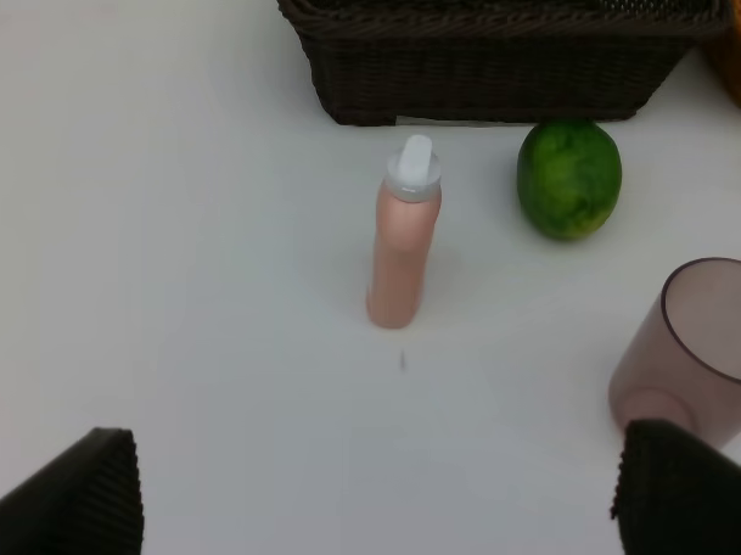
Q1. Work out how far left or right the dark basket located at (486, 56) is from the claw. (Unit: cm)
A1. 8.1cm right

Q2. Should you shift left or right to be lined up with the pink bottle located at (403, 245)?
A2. Right

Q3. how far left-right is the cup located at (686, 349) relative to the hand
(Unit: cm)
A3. 13.9cm right

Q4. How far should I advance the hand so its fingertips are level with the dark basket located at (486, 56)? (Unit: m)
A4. Roughly 0.393m

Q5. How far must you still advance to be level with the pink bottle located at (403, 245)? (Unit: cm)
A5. Roughly 24.3cm

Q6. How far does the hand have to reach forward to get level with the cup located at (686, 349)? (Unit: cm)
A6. Roughly 17.8cm

